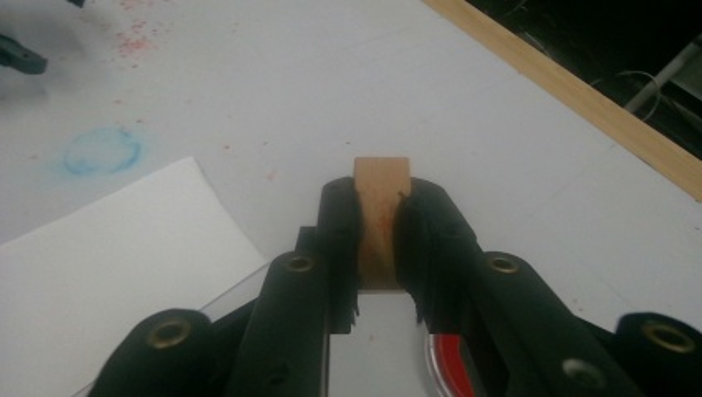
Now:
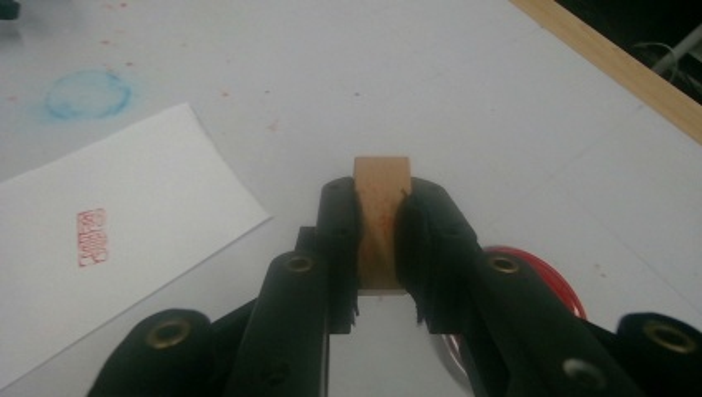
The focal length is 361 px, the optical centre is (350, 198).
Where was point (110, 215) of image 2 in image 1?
[121, 265]
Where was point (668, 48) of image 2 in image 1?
[649, 77]
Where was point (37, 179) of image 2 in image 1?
[55, 232]
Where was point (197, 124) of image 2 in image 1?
[201, 176]
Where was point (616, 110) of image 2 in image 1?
[590, 149]
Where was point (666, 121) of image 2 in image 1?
[637, 158]
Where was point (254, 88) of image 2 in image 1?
[253, 140]
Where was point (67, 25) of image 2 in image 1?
[84, 87]
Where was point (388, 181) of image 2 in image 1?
moved
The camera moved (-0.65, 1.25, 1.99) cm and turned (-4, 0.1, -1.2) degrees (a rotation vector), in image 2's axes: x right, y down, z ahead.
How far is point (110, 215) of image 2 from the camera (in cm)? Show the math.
Same point in image 1: (121, 265)
Lens distortion: small
Without the rotation = (121, 265) rotated by (4, -0.1, 1.2) degrees = (121, 235)
Shift in y = 235 - 215 = 20 px
Pixels from centre = 235 - 198 = 37 px
Depth = (focal length * move down - pixels from centre * move ahead) / shift = (361 * 1.25 - 37 * 1.99) / 20 = (451.25 - 73.63) / 20 = 377.62 / 20 = 18.9 cm
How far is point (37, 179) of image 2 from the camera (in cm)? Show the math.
Same point in image 1: (55, 232)
Lens distortion: small
Without the rotation = (55, 232) rotated by (4, -0.1, 1.2) degrees = (55, 201)
Shift in y = 201 - 179 = 22 px
Pixels from centre = 201 - 198 = 3 px
Depth = (focal length * move down - pixels from centre * move ahead) / shift = (361 * 1.25 - 3 * 1.99) / 22 = (451.25 - 5.97) / 22 = 445.28 / 22 = 20.2 cm
